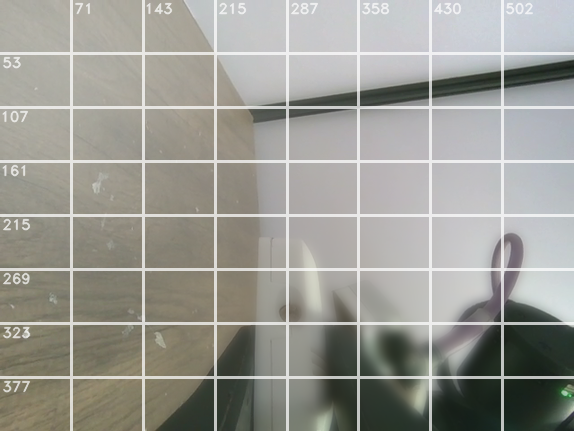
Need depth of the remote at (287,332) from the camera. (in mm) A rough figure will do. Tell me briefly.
Looks like 78 millimetres.
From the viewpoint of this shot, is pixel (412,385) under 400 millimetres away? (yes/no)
Yes
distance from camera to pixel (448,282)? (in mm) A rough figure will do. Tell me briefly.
It's 720 millimetres away.
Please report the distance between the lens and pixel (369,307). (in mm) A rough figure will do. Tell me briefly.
Estimated at 190 millimetres.
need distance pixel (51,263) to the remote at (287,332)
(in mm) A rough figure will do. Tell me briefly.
Roughly 189 millimetres.
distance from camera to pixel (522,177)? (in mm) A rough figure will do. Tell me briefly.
Maybe 731 millimetres.
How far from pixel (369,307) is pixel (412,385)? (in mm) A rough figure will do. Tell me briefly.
Just about 43 millimetres.
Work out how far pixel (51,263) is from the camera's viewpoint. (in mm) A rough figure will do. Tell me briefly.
Roughly 205 millimetres from the viewpoint.
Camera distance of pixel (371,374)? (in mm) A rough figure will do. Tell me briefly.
66 millimetres, roughly.
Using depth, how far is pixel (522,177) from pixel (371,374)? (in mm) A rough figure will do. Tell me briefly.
Estimated: 825 millimetres.
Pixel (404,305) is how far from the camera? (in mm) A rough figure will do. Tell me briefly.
It's about 723 millimetres away.
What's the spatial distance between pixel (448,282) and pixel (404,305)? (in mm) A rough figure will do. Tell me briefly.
It comes to 104 millimetres.
